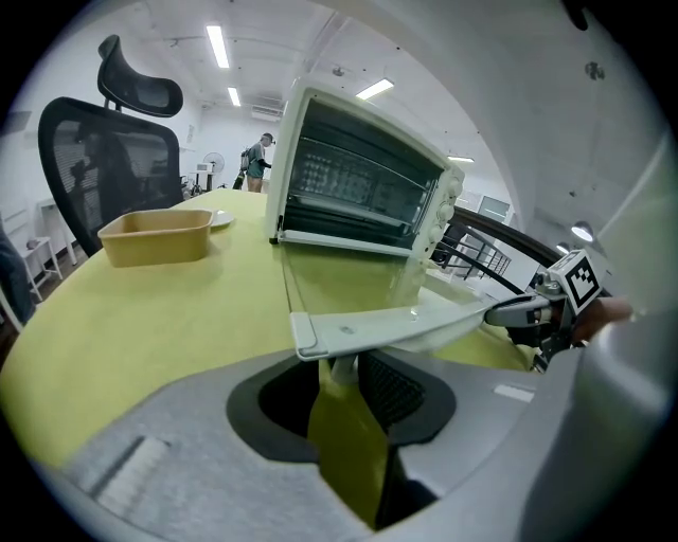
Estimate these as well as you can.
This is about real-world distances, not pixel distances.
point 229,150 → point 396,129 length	597.7 cm.
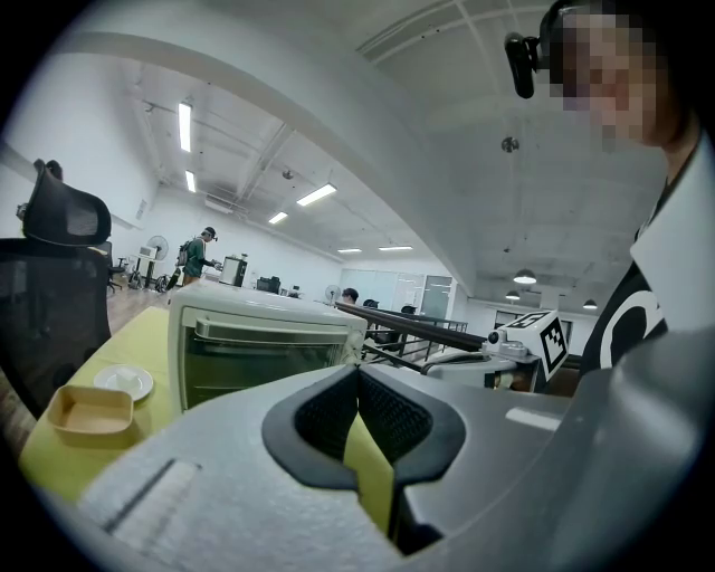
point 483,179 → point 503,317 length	626.2 cm.
